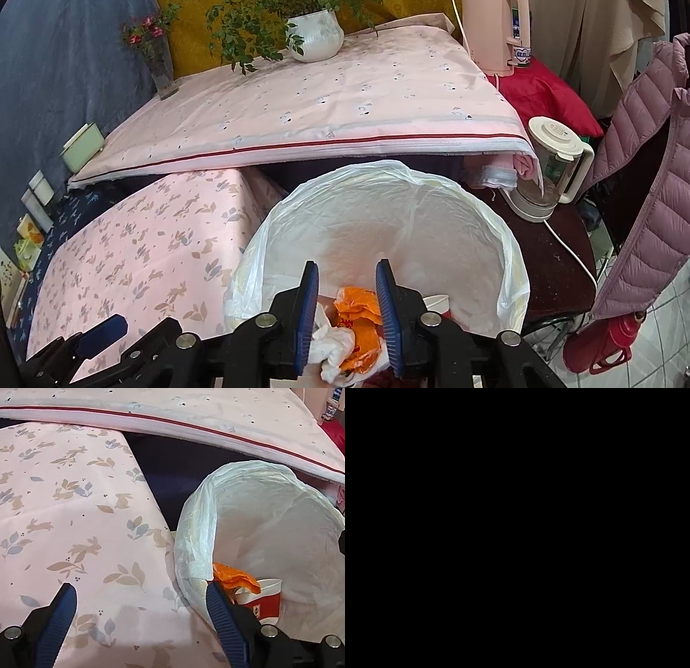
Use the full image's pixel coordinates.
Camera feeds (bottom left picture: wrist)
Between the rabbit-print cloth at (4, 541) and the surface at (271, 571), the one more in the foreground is the rabbit-print cloth at (4, 541).
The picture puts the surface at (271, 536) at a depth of 36.7 cm.
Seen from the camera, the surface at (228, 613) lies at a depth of 9.3 cm.
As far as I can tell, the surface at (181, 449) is 41.9 cm from the camera.
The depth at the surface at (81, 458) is 28.1 cm.
